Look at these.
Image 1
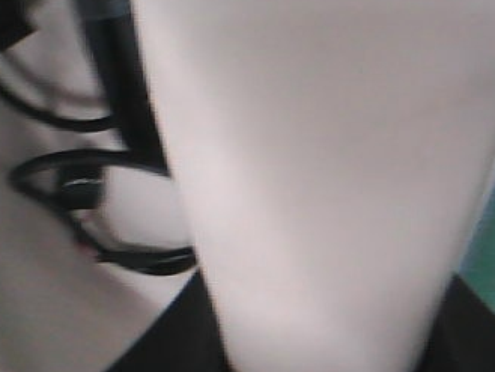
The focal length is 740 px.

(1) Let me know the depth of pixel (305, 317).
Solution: Somewhere near 8 cm.
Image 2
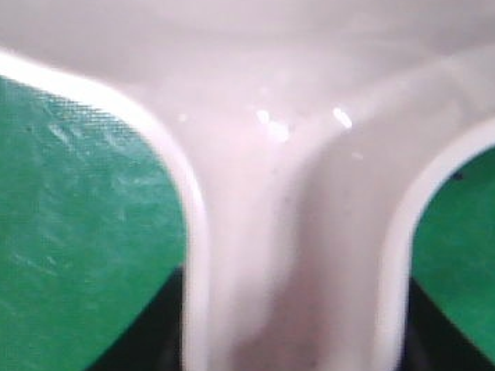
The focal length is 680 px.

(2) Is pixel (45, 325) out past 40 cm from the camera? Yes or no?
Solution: No
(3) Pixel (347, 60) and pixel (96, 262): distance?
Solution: Close to 10 cm.
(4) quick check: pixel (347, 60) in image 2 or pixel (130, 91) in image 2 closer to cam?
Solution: Closer: pixel (130, 91) in image 2
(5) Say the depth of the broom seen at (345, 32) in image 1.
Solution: It's about 7 cm away.
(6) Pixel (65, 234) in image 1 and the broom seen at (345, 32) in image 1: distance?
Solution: roughly 18 cm
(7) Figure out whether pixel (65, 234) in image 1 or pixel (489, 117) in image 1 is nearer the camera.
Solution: Pixel (489, 117) in image 1 is closest.
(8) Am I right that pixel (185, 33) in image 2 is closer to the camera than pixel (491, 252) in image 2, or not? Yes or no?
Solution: Yes
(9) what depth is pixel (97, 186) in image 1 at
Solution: Looks like 24 cm.
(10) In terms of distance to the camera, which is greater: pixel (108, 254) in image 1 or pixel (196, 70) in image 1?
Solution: The more distant is pixel (108, 254) in image 1.
